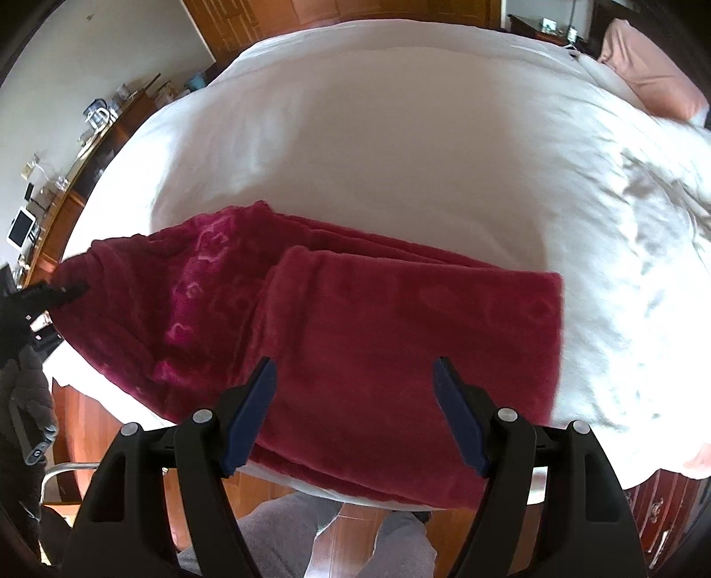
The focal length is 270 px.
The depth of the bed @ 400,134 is 0.310m.
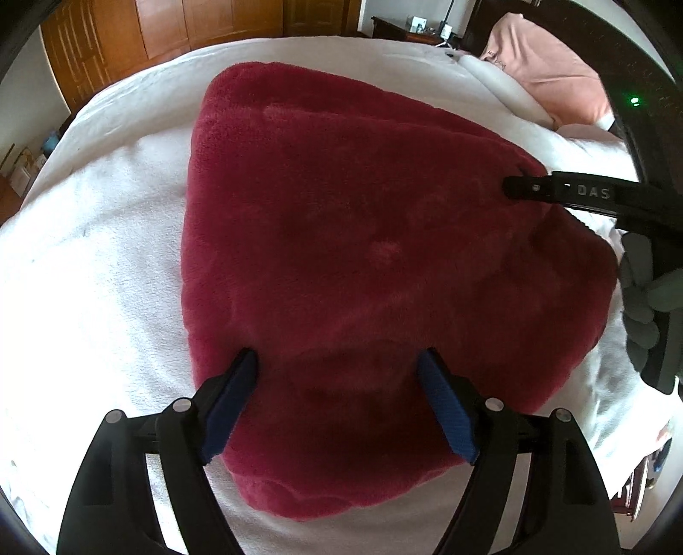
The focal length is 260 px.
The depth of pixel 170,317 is 0.157m.
